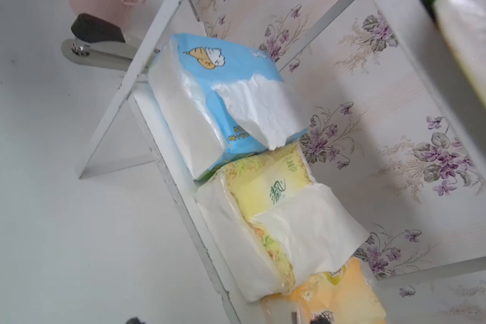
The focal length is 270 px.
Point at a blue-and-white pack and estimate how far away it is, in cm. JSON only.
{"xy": [230, 106], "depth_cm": 20.1}
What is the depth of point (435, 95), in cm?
11.0
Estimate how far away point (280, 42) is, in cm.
56.8
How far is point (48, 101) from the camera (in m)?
0.344
